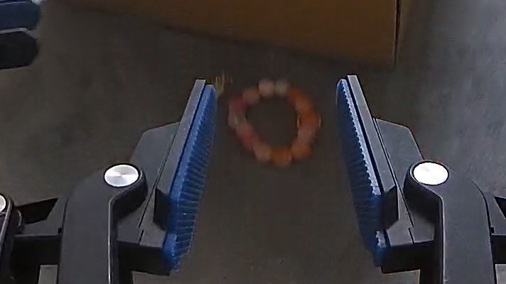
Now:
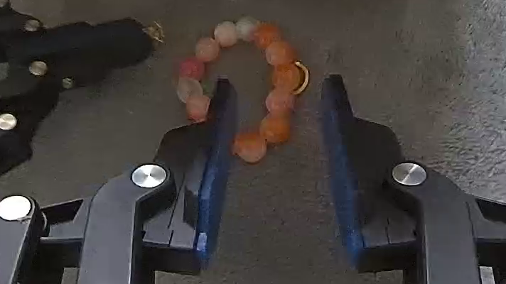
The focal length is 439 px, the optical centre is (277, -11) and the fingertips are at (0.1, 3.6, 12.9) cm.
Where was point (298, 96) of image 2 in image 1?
[312, 130]
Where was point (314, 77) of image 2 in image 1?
[326, 120]
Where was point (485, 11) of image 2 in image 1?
[438, 92]
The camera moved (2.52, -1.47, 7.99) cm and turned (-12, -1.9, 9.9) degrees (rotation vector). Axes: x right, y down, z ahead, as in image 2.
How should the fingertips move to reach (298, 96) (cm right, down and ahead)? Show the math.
Same point in image 1: (312, 130)
Lens distortion: small
Without the rotation = (312, 130) rotated by (12, 1.9, -9.9) degrees = (340, 26)
Disparity in y = 26 - 96 = -70 px
Pixels from centre = 26 - (-11) = 37 px
Depth = (focal length * move down - pixels from centre * move ahead) / disparity = (439 * (-1.47) - 37 * 7.99) / (-70) = (-645.33 - 295.63) / (-70) = -940.96 / (-70) = 13.4 cm
Right of the camera = (x - centre x) * depth / focal length = (298 - 277) * 13.4 / 439 = 0.6 cm
Down from the camera = (y - centre y) * depth / focal length = (96 - (-11)) * 13.4 / 439 = 3.3 cm
From the fingertips = (right, down, depth) - fingertips = (0.6, 3.3, 13.4) - (0.1, 3.6, 12.9) = (0.5, -0.3, 0.5) cm
If I closed now, would that point be between the fingertips? maybe
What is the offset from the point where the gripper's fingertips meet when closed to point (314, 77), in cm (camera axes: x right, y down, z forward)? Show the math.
Same point in image 1: (326, 120)
Lens distortion: too large to triangulate
Estimated depth ~ 14.3 cm
Right of the camera = (x - centre x) * depth / focal length = (314 - 277) * 14.3 / 439 = 1.2 cm
Down from the camera = (y - centre y) * depth / focal length = (77 - (-11)) * 14.3 / 439 = 2.9 cm
From the fingertips = (right, down, depth) - fingertips = (1.2, 2.9, 14.3) - (0.1, 3.6, 12.9) = (1.1, -0.7, 1.4) cm
If I closed now, would that point be between the fingertips? no
